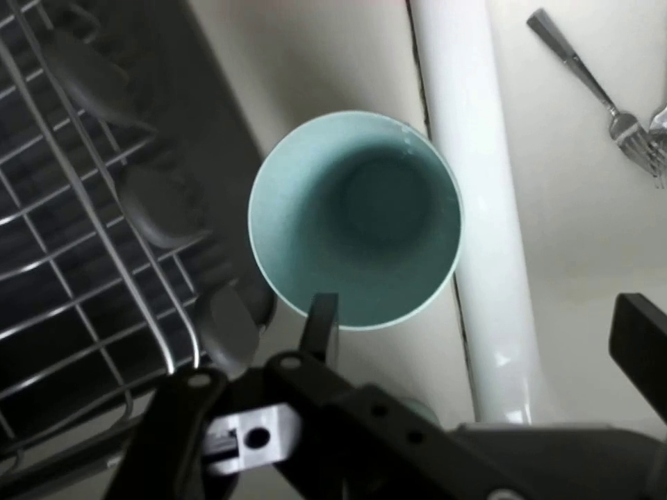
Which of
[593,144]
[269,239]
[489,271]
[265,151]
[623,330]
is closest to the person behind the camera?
[623,330]

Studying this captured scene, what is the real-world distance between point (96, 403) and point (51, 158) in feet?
0.522

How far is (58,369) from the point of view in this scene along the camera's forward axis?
35.0 cm

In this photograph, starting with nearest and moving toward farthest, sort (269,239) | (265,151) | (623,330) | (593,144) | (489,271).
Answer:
(623,330), (269,239), (489,271), (265,151), (593,144)

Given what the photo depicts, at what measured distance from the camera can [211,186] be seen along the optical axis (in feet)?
1.085

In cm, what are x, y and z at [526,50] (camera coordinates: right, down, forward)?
(17.9, -18.6, 46.0)

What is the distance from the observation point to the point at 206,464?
10.1 cm

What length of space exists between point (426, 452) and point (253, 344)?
183 mm

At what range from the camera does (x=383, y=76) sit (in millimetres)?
319

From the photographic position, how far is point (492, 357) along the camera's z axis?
0.325 m

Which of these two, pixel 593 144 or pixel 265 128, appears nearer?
pixel 265 128

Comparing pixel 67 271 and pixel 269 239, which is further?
pixel 67 271

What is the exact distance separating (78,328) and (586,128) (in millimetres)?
450

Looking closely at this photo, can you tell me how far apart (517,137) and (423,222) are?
0.210m

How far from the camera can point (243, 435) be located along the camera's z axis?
11.4cm

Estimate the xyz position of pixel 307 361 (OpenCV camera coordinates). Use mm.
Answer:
(-6, 25, 117)

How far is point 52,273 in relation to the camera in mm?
340

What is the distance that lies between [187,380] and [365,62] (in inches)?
10.29

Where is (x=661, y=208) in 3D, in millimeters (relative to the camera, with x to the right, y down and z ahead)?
(317, -40, 467)

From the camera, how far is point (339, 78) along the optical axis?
0.326m

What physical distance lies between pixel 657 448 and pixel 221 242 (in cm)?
28.4

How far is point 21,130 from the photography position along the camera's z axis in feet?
1.086

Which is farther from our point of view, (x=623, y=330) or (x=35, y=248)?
(x=35, y=248)
